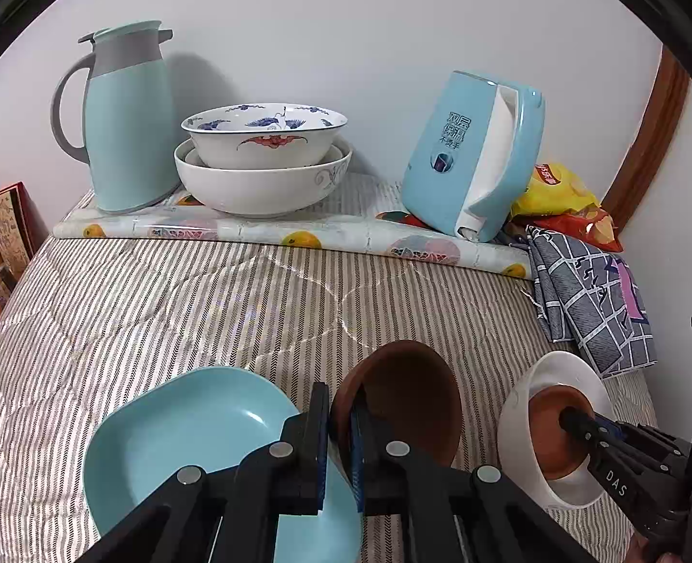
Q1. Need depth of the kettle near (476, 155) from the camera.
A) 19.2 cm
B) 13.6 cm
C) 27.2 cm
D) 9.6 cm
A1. C) 27.2 cm

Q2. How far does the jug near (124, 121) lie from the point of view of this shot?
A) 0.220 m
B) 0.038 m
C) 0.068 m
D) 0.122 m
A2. A) 0.220 m

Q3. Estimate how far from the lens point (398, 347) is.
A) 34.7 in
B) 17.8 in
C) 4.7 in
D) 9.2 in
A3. C) 4.7 in

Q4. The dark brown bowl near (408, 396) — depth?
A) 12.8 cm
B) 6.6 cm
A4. A) 12.8 cm

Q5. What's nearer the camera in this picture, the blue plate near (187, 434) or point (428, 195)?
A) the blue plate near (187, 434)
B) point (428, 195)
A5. A) the blue plate near (187, 434)

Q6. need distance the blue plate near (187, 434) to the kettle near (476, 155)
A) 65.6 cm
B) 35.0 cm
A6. B) 35.0 cm

